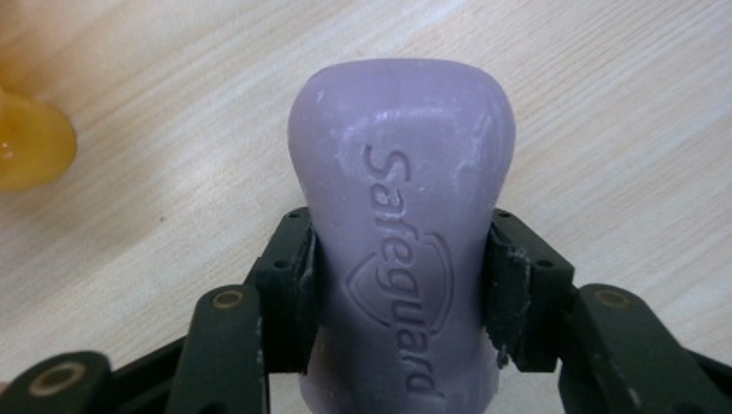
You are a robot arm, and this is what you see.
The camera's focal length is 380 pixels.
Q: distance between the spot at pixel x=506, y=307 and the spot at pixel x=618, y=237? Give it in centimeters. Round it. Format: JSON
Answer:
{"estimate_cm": 8}
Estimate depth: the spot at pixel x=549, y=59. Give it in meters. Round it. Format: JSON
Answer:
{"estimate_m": 0.13}
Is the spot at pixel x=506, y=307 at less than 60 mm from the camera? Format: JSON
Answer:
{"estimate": false}
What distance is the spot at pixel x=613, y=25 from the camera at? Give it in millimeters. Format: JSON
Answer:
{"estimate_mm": 130}
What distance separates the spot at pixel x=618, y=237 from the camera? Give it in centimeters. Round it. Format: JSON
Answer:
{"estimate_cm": 13}
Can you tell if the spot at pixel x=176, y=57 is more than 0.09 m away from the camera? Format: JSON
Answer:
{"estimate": true}
